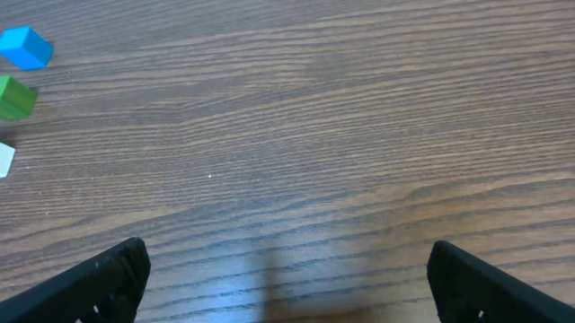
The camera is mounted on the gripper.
The camera depth at the green cube located at (x=16, y=95) is 10.0 in.
The blue cube located at (x=24, y=48) sits 10.7 in from the camera.
Horizontally, the blue cube located at (x=24, y=48) is offset from the gripper to the left.
To center the green cube located at (x=16, y=95) on the tool axis, the gripper moves 9.3 in left and 0.3 in up.
In the camera picture, the vertical way to aim at the blue cube located at (x=24, y=48) is up.
